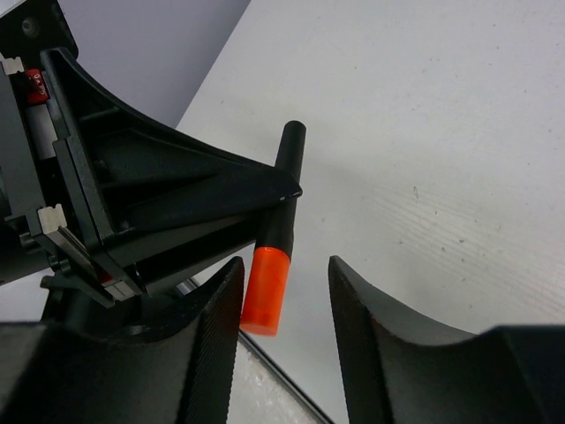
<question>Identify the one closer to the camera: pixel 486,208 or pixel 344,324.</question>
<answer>pixel 344,324</answer>
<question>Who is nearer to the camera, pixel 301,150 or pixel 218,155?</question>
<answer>pixel 218,155</answer>
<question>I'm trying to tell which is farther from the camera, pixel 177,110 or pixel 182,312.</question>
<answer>pixel 177,110</answer>
